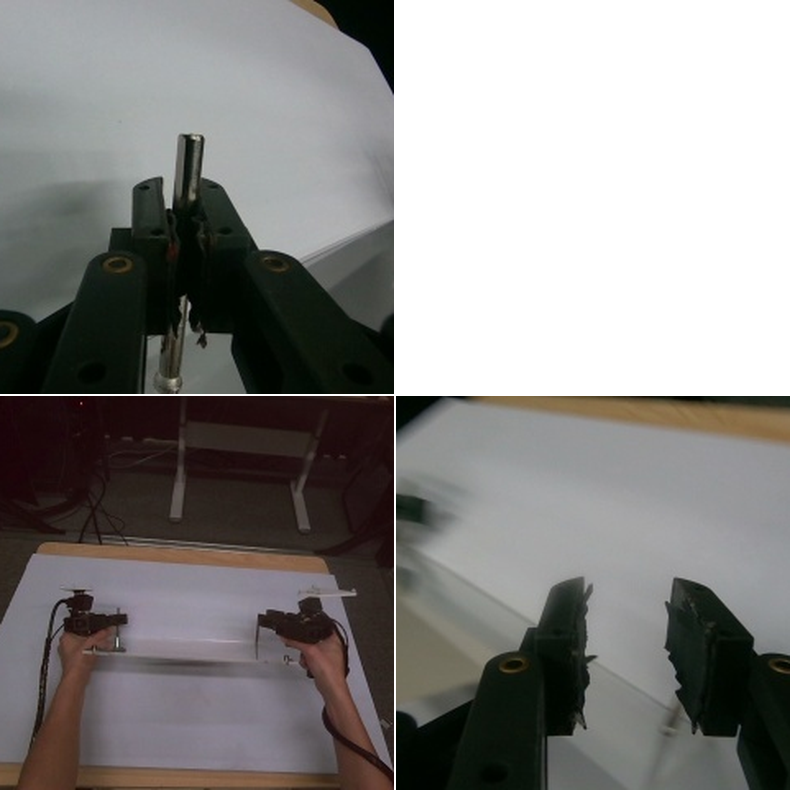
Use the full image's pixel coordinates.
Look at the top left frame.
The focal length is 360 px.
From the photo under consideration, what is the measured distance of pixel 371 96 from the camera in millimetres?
462

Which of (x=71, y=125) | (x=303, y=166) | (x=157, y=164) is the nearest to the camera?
(x=71, y=125)

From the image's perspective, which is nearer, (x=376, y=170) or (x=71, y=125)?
(x=71, y=125)

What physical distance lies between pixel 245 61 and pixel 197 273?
200 mm

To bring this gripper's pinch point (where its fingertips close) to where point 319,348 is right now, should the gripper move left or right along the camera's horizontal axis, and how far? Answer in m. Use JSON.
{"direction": "right", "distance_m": 0.025}

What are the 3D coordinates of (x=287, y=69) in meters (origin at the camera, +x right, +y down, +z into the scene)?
(0.071, -0.101, 0.298)

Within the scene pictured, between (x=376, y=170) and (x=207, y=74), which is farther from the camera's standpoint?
(x=376, y=170)

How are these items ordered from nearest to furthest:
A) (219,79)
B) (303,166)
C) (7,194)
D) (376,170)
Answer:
(7,194) → (219,79) → (303,166) → (376,170)

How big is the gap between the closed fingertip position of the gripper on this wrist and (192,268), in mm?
32

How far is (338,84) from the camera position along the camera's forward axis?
383 millimetres

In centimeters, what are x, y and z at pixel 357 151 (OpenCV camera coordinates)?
(13.7, -3.9, 33.5)

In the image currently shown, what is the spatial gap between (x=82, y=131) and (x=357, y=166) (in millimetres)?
260

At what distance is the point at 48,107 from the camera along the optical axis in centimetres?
11.8

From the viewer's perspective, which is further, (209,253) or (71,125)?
(71,125)

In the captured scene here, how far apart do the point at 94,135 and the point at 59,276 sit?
5.5cm

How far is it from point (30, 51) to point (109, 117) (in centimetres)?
3.7

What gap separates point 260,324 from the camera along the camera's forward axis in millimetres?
66

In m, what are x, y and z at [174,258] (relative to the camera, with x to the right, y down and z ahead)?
(-0.005, 0.014, 0.079)

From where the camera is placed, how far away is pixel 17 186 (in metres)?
0.10

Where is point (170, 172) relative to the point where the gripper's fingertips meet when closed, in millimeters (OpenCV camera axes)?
(-4, -12, 39)

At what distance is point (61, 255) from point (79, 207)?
1.8cm

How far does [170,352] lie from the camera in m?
0.09

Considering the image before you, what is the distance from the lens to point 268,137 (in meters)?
0.23

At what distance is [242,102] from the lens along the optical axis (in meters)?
0.22

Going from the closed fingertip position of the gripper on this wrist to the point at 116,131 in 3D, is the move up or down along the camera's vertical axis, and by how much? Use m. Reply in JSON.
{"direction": "up", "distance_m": 0.028}

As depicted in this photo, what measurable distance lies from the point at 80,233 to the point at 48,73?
0.06 m

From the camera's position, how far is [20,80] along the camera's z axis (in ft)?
0.37
